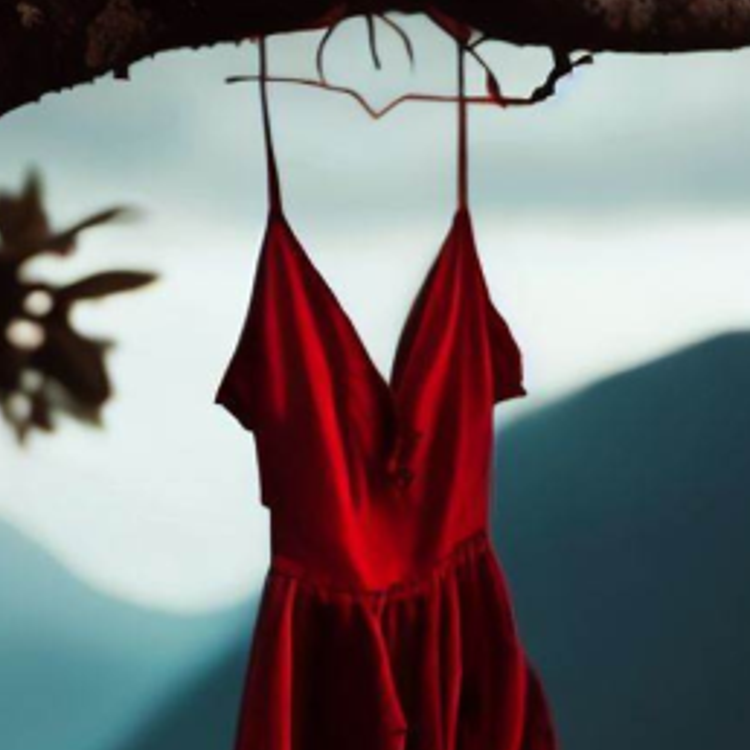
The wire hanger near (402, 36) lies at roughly 3.23 m from the camera.
